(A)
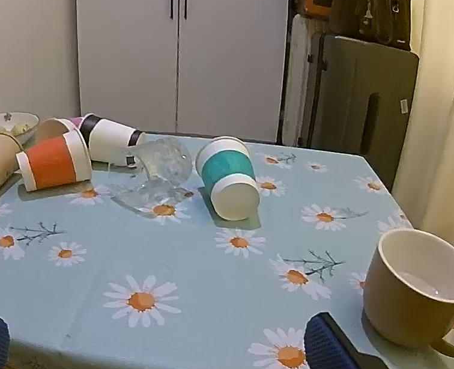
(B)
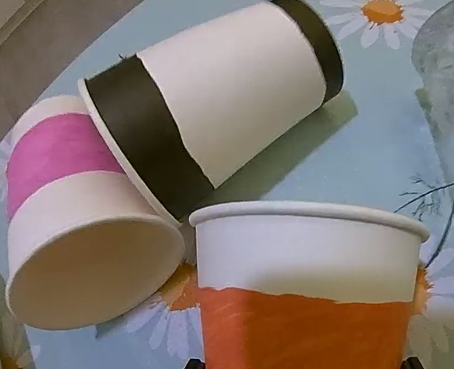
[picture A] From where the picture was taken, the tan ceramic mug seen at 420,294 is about 0.23 m away.
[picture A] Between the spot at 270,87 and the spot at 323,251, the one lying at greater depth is the spot at 270,87.
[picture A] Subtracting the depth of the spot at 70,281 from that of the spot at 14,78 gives 0.87 m.
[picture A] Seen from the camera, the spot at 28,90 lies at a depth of 1.29 m.
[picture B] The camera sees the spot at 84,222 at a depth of 0.11 m.
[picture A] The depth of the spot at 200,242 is 0.38 m.
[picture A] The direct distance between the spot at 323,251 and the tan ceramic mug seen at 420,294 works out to 0.16 m.
